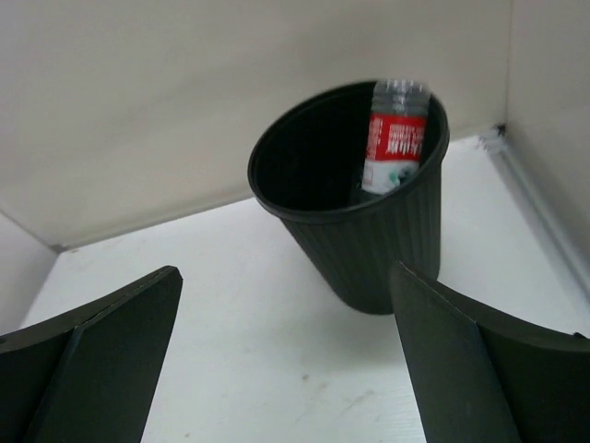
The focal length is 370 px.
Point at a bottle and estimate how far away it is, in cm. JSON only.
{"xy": [400, 101], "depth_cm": 39.0}
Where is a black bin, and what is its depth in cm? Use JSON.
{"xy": [308, 157], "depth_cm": 54.2}
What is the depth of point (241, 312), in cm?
65.2
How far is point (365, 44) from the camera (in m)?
0.626
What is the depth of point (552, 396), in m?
0.055
